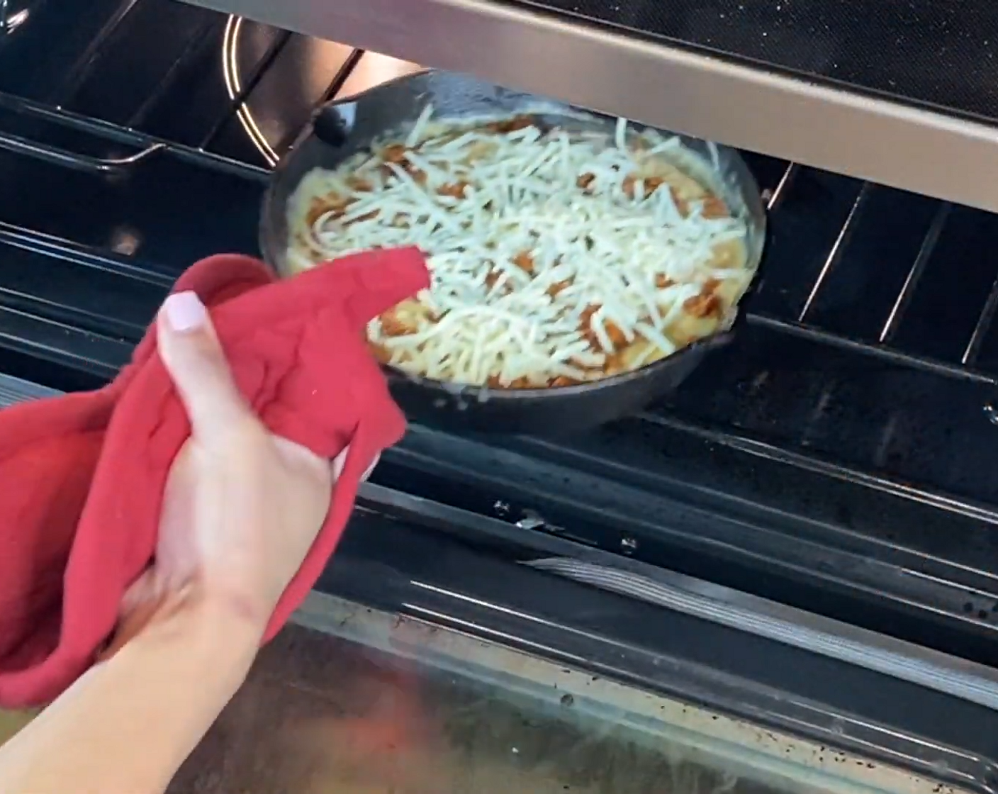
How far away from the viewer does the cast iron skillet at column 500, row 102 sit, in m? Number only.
1.073
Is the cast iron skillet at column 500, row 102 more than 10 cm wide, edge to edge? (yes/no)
yes
